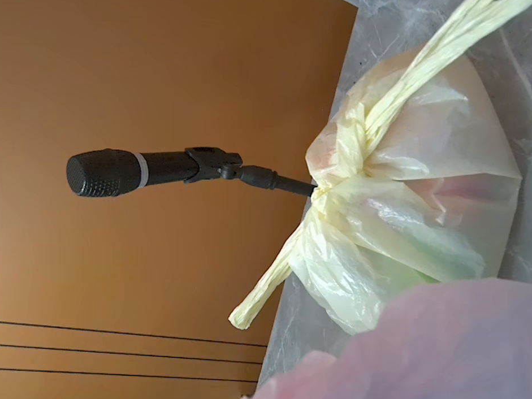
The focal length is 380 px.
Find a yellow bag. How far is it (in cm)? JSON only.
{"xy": [410, 160], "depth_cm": 31.1}
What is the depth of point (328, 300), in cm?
33.5
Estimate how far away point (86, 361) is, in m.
0.643
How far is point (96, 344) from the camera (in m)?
0.642
